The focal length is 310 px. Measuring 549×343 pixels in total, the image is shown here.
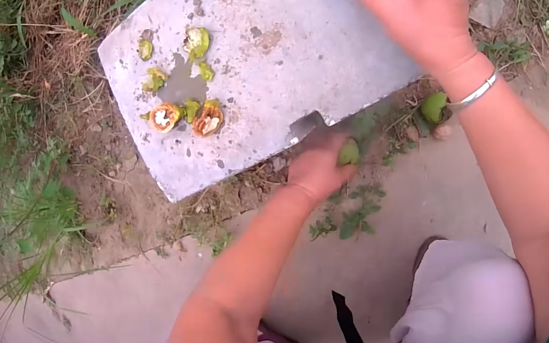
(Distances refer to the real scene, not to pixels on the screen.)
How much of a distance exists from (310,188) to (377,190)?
184mm

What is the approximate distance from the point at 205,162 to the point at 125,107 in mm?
141

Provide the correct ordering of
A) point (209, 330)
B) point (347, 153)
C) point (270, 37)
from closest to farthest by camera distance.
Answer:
point (209, 330)
point (270, 37)
point (347, 153)

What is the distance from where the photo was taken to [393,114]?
1.642ft

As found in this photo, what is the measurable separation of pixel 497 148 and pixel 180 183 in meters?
0.356

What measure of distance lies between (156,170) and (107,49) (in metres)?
0.187

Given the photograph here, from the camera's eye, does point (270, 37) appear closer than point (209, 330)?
No

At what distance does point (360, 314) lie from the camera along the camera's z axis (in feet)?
1.962

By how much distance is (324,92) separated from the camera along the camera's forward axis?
316 millimetres

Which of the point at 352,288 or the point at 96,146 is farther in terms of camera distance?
the point at 96,146

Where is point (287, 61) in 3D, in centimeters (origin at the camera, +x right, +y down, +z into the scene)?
(1.4, -11.6, 31.6)

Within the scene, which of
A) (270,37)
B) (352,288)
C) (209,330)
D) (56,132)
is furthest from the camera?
(56,132)

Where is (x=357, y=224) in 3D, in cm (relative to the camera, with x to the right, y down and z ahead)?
(14.5, 9.6, 53.5)

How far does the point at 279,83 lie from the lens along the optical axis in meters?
0.325

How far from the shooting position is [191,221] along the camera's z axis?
25.46 inches

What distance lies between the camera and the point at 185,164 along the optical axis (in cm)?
38.1

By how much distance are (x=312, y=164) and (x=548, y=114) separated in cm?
49.2

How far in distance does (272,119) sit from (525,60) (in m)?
0.476

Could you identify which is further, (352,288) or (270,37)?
(352,288)

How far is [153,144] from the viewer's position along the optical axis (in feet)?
1.271

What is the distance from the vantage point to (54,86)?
0.626 meters

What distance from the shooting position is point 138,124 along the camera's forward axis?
0.388 m

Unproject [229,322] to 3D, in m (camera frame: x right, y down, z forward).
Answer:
(-0.043, 0.143, 0.270)
